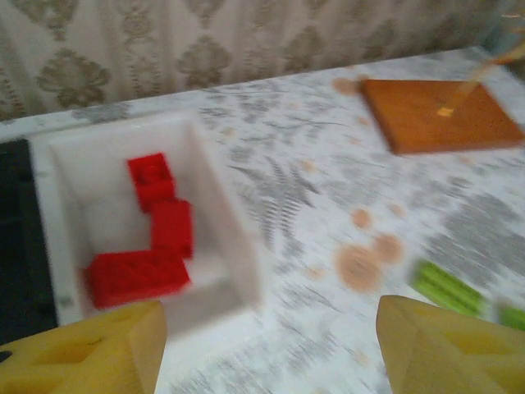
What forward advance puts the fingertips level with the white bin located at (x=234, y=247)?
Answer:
Looks like 12.9 centimetres.
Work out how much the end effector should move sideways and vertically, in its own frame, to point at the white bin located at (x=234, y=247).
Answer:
It's 2.5 centimetres left and 6.6 centimetres down.
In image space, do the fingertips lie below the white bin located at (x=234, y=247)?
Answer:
Yes.
